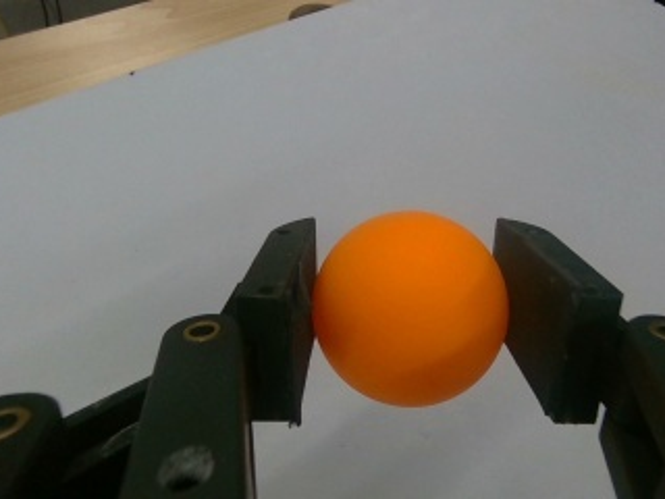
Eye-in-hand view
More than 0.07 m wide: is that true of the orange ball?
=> No.
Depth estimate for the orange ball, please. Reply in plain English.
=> It's roughly 0.087 m from the lens.
